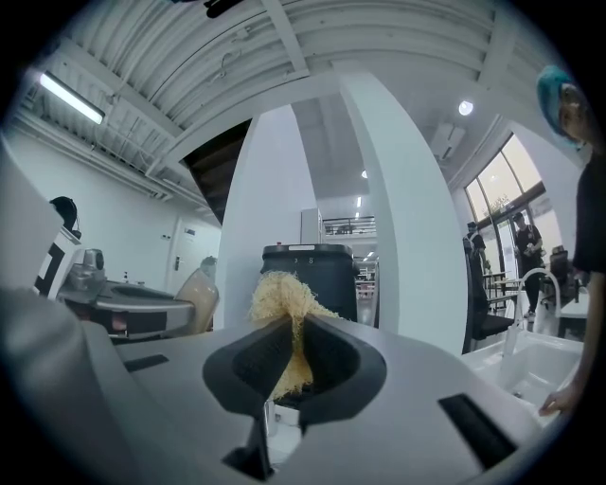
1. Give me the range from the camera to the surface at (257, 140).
I'd say 100.0 cm.
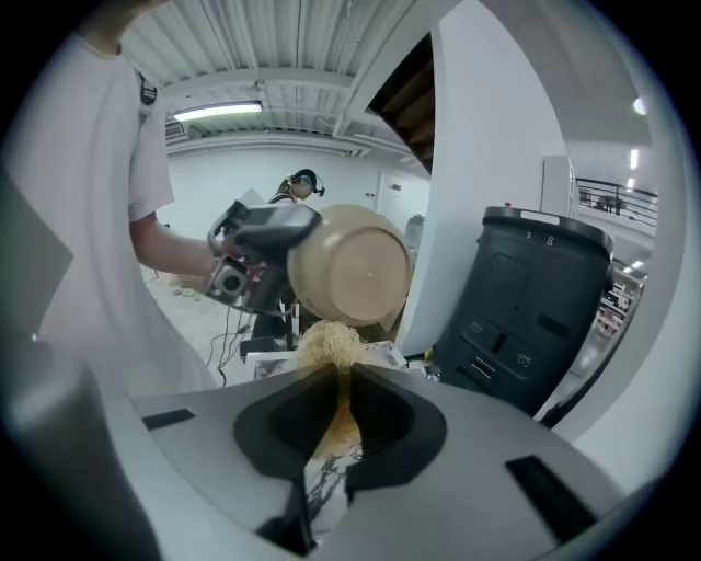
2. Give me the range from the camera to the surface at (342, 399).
I'd say 10.1 cm.
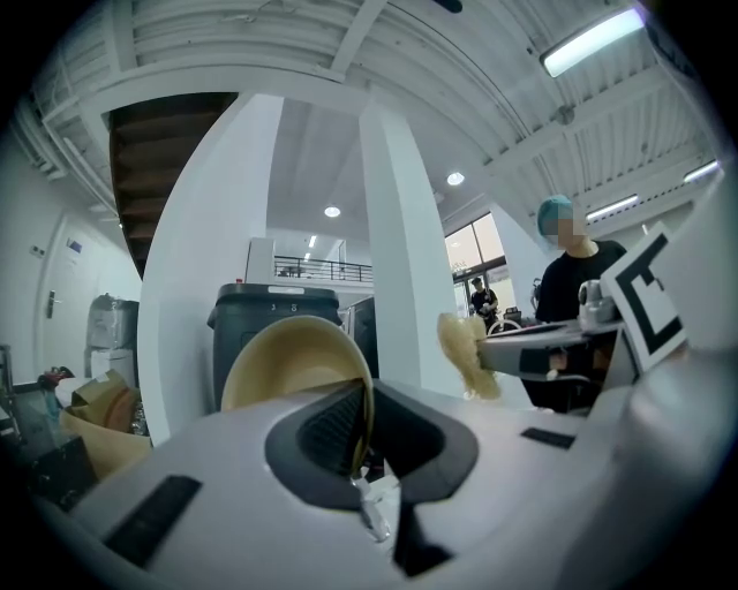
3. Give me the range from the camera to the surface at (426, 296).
I'd say 50.1 cm.
